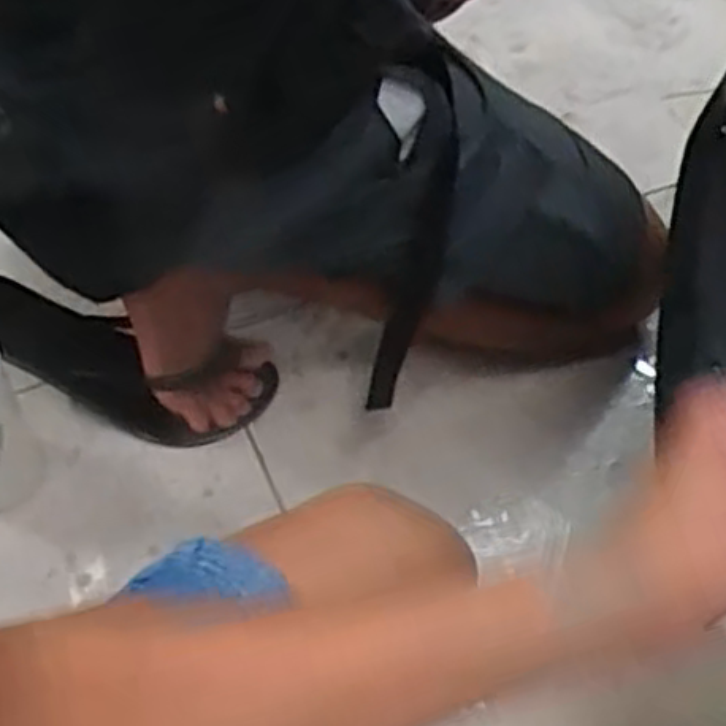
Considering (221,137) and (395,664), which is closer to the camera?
(395,664)

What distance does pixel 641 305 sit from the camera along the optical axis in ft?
3.076

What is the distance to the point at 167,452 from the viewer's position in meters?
0.954

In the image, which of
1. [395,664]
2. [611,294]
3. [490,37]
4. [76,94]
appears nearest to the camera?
[395,664]

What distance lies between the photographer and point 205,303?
34.16 inches

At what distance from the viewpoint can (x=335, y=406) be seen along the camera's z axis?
3.212ft

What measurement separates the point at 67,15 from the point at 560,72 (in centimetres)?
77.1

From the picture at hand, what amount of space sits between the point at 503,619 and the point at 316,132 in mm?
451

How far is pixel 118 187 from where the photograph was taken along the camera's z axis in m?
0.713

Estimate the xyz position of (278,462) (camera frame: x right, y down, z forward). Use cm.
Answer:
(-7.8, 9.1, 95.9)

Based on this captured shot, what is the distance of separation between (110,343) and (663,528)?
26.74 inches

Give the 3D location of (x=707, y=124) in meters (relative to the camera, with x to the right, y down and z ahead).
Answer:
(0.240, -0.166, 0.747)

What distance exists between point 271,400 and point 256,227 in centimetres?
25.0

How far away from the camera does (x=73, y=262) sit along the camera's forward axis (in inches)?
30.99

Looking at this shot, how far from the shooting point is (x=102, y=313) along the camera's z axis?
103.2 cm

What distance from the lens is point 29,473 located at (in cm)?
94.2

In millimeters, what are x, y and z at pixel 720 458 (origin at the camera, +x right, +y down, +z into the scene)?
(129, 35, 382)

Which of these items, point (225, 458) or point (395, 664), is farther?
point (225, 458)

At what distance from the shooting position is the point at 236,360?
98.4 centimetres

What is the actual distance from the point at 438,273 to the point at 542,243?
8.6 cm

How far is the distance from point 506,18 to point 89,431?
0.802m

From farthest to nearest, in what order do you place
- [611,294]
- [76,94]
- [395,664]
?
[611,294] > [76,94] > [395,664]

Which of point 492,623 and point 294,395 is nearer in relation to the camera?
point 492,623
